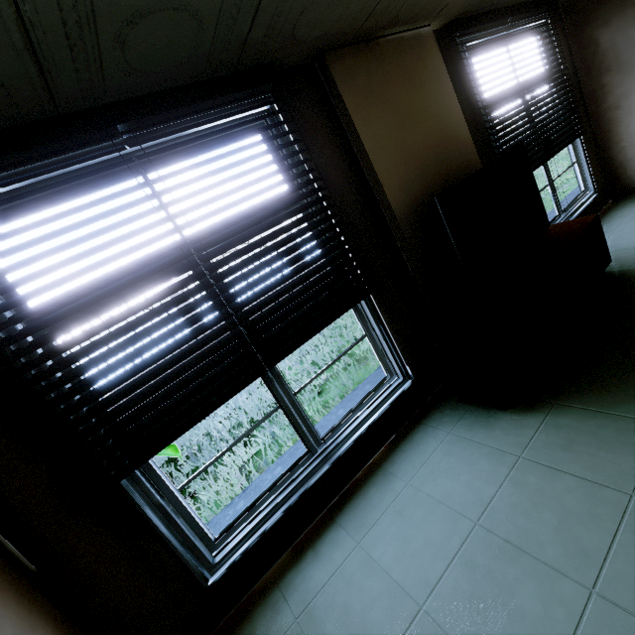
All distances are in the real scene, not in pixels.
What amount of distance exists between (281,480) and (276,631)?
2.42 ft

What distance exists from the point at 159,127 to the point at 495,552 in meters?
2.84

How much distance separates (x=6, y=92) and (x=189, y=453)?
4717 mm

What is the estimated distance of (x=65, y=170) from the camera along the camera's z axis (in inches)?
63.1

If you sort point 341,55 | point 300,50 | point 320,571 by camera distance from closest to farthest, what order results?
1. point 320,571
2. point 300,50
3. point 341,55

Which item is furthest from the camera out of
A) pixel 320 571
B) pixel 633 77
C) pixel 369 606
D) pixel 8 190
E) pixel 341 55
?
pixel 633 77

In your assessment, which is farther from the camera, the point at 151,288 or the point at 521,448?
the point at 521,448

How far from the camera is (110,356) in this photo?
64.1 inches

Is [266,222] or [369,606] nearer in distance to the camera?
[369,606]

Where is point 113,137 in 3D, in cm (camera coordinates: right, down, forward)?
(-106, -94, 165)

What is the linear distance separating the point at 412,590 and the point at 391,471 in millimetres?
765

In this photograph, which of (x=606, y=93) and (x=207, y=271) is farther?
(x=606, y=93)

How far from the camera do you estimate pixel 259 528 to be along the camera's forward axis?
204 cm

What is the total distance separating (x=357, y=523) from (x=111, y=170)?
2.56m

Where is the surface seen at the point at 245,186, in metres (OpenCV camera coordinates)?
(-0.45, -0.83, 2.00)

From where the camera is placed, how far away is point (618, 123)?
4.37 metres

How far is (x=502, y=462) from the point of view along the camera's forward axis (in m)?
1.94

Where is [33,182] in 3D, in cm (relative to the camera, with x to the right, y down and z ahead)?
(-138, -66, 154)

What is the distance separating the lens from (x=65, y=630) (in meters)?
1.51

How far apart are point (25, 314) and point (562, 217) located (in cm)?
536

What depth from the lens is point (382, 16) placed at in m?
2.26

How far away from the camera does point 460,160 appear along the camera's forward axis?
9.70ft

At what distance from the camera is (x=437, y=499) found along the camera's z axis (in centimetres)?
194
